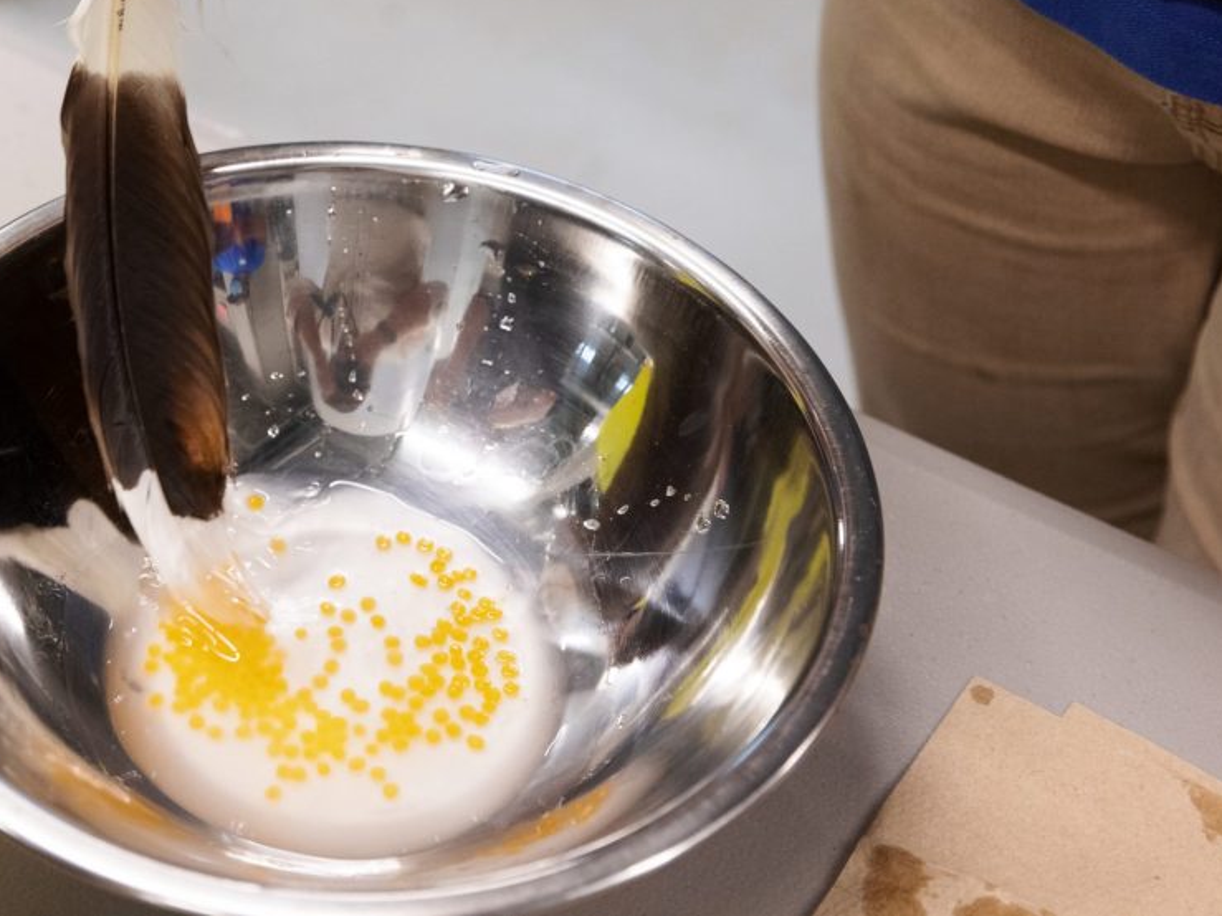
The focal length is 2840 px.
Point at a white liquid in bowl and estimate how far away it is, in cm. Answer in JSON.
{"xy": [341, 683], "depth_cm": 71.5}
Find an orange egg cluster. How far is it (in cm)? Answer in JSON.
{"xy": [331, 706], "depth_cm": 71.0}
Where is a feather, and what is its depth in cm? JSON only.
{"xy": [144, 270], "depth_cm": 70.9}
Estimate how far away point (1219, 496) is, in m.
0.832
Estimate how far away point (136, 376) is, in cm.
71.2
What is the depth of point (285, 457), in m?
0.783
